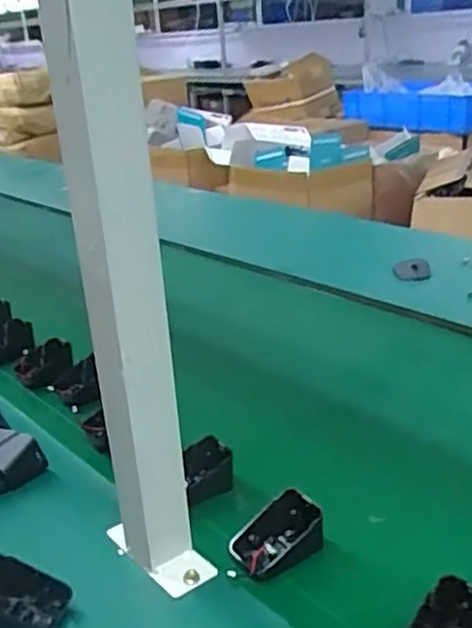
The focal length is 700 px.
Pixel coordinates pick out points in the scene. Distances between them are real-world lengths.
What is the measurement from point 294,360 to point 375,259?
1.211 feet

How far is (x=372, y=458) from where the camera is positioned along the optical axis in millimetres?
656

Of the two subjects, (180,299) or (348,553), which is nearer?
(348,553)

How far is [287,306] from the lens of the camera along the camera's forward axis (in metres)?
1.060

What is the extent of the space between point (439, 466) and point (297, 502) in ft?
0.558

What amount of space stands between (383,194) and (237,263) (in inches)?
49.61

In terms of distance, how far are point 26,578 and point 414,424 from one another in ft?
1.347

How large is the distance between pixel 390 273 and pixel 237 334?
306 mm

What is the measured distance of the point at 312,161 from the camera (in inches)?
85.53

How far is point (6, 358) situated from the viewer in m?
0.889

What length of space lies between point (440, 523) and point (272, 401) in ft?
0.868

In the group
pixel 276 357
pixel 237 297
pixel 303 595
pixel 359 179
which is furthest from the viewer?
pixel 359 179

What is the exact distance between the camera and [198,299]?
3.753ft

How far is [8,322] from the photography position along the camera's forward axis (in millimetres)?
931

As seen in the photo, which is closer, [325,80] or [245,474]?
[245,474]

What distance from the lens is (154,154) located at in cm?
250.5

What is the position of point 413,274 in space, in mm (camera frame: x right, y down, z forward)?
(288, -62, 1142)

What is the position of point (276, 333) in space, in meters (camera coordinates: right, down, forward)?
(0.057, 0.029, 0.978)

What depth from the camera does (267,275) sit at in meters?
1.184

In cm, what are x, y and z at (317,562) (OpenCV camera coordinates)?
(6.4, 19.7, 54.0)

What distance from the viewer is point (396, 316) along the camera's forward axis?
3.262 feet

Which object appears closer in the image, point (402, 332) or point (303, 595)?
point (303, 595)

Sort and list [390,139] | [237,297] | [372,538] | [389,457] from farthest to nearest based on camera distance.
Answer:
[390,139] → [237,297] → [389,457] → [372,538]
